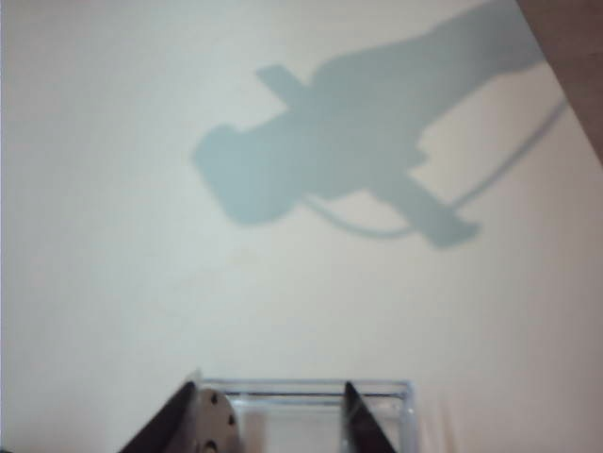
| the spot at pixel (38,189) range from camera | 26.7 centimetres. |
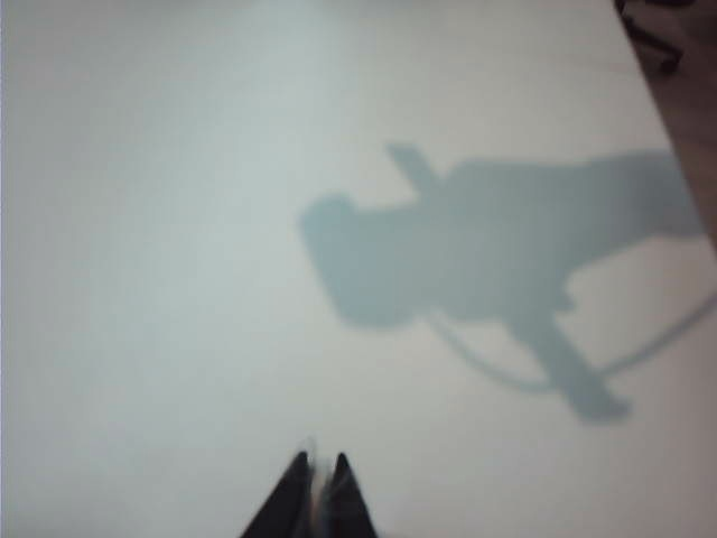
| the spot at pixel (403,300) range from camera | 22.7 centimetres. |
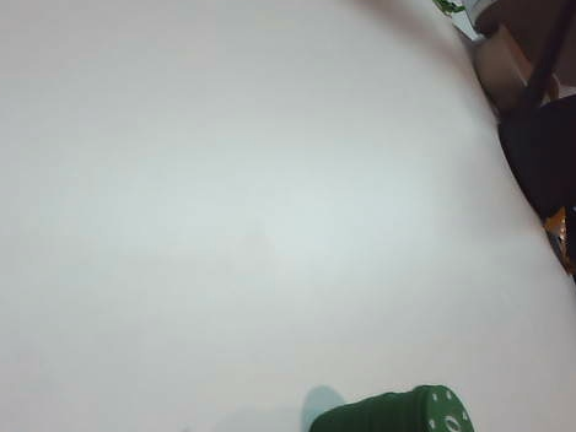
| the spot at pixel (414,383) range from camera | 31.3 centimetres. |
